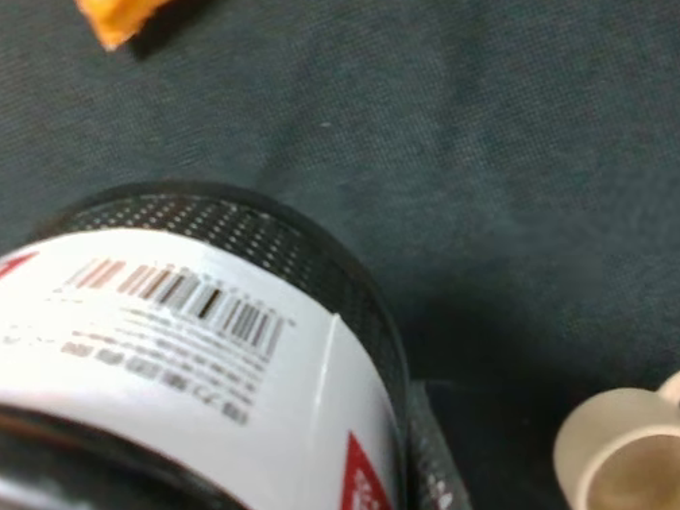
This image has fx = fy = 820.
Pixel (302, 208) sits 0.305 m from the camera.
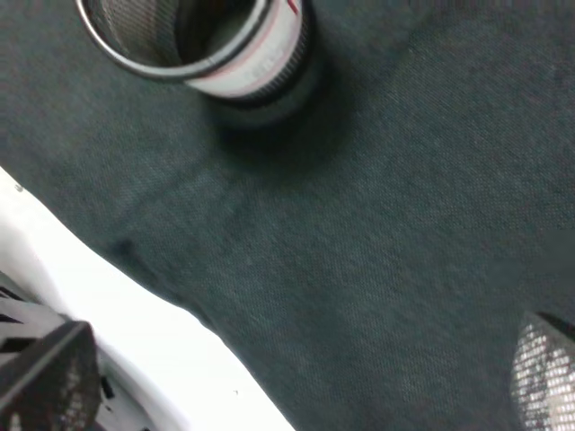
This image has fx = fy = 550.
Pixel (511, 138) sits 0.284 m from the camera.
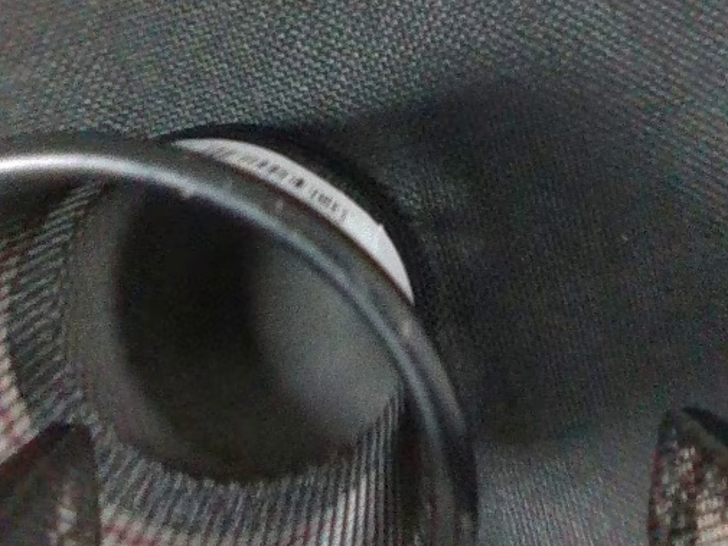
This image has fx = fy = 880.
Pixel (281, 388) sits 0.206 m from the camera.
